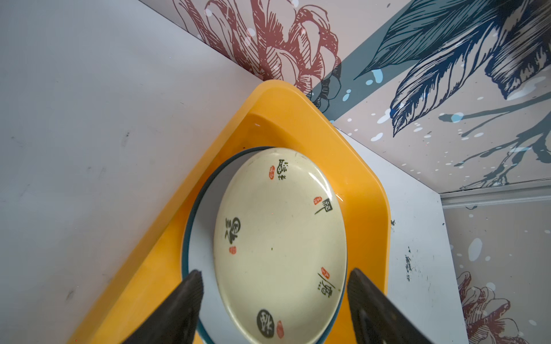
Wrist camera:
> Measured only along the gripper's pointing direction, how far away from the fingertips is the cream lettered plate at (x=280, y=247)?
65 mm more.
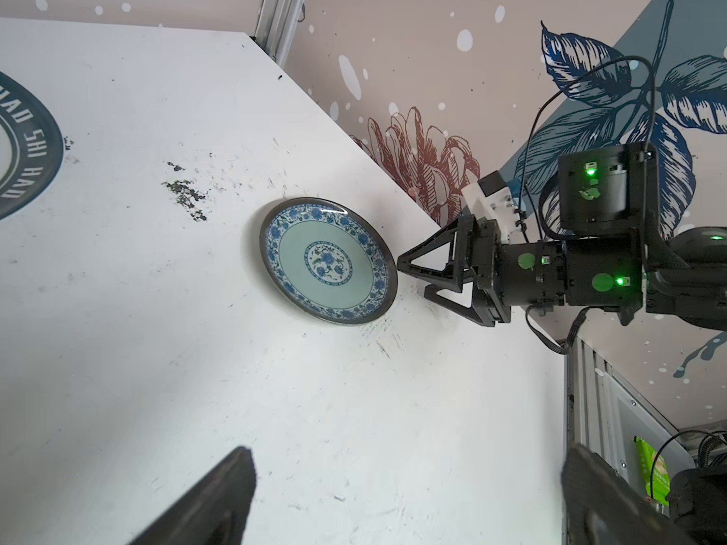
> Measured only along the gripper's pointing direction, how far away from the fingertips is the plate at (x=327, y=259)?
261 mm more.
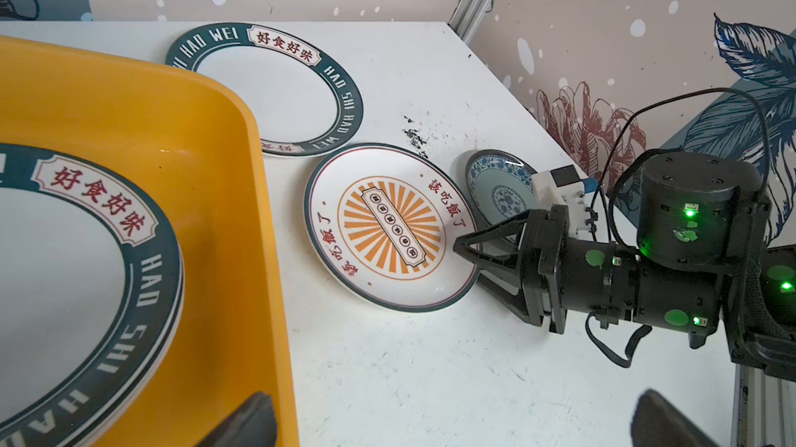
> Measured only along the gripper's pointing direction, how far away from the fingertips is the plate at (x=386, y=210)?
266 mm more.
